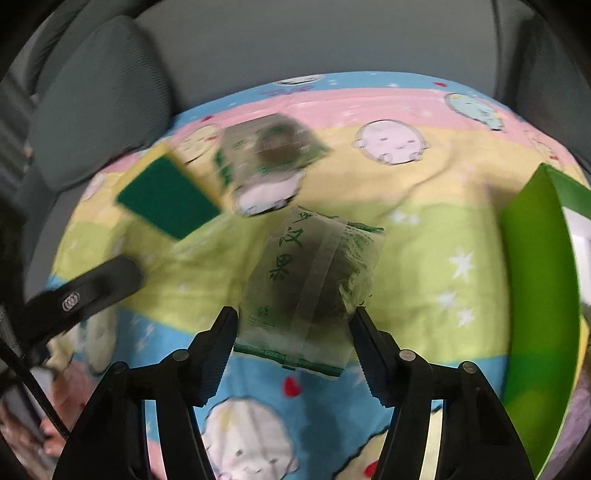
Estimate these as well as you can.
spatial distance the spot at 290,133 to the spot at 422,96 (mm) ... 235
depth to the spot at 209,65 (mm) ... 339
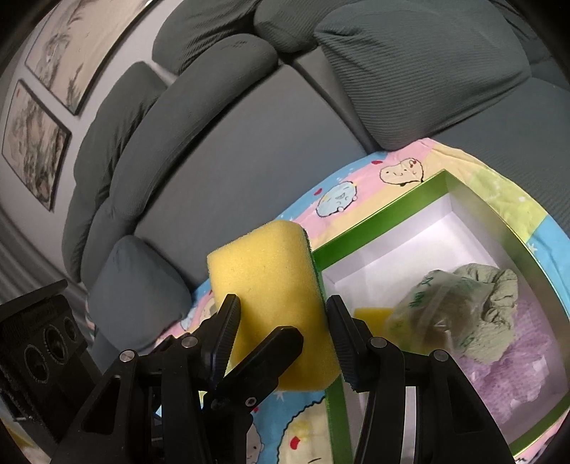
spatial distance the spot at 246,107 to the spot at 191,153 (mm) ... 207
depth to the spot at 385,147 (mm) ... 441
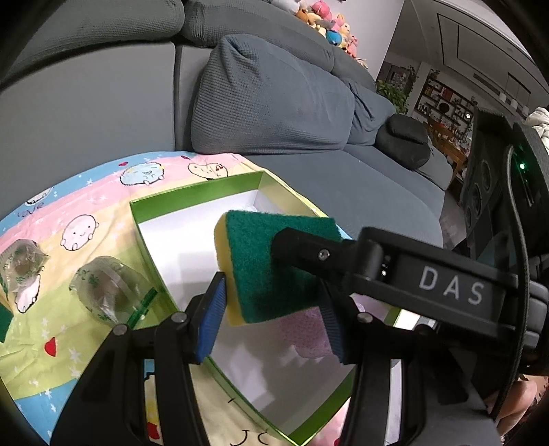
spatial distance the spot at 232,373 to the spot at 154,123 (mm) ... 582
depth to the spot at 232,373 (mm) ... 164
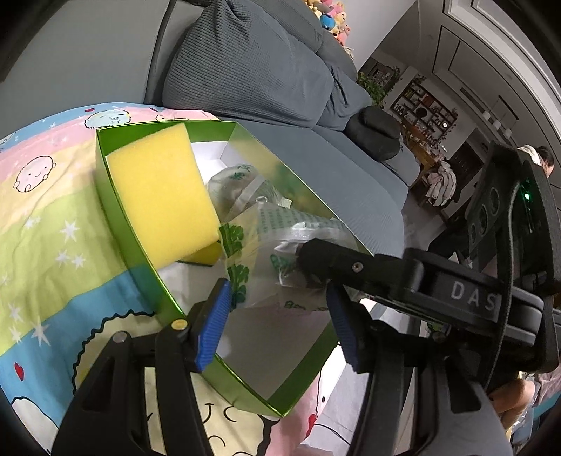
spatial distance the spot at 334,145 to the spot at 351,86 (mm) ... 452
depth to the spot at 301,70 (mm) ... 589
